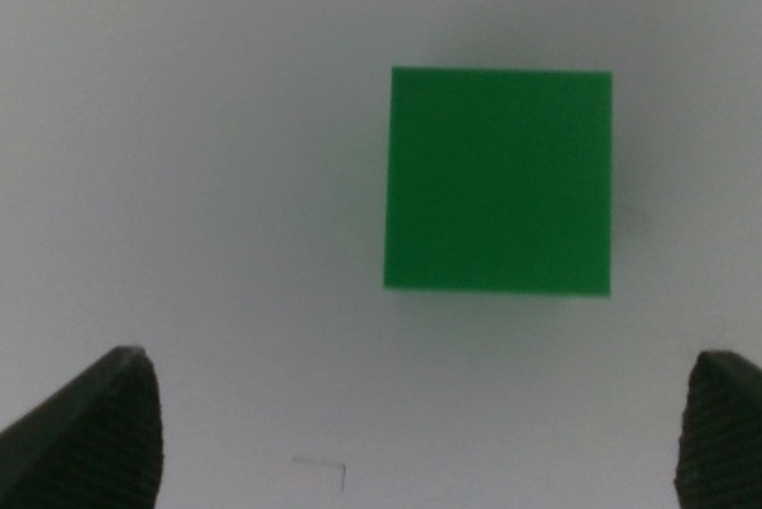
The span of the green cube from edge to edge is 4.9 centimetres.
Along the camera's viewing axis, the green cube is 18.7 centimetres out.
